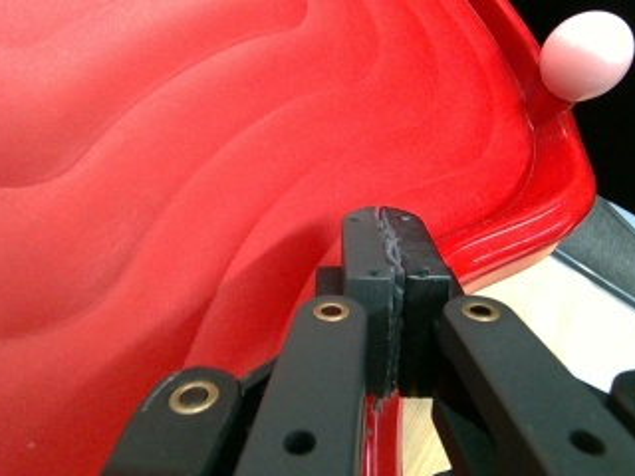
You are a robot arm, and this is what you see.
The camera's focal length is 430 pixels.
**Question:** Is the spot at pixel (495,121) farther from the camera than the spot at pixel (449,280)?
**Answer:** Yes

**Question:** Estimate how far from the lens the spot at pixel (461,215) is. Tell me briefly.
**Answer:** The depth of the spot at pixel (461,215) is 145 mm.

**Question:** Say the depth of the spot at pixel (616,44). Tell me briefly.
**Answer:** Looking through the camera, the spot at pixel (616,44) is about 145 mm away.

